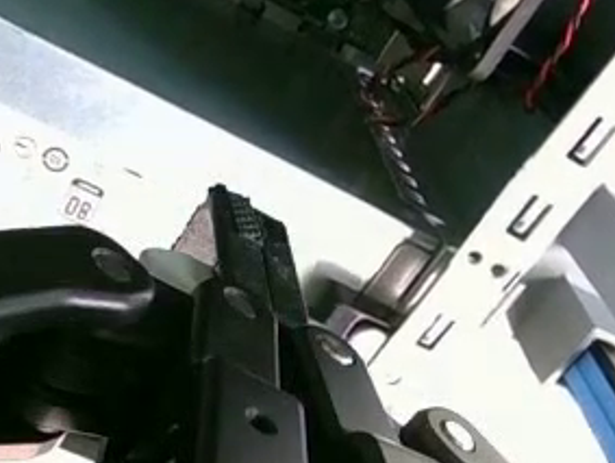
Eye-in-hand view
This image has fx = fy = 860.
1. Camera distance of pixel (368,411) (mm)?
Approximately 112 millimetres.
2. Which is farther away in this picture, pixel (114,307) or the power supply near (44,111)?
The power supply near (44,111).
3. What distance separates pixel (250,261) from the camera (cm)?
Approximately 13.7 centimetres.
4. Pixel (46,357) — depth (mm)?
Approximately 104 millimetres.
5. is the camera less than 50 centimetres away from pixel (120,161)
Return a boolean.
True
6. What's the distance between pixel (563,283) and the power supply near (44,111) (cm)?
Approximately 28.3 centimetres.
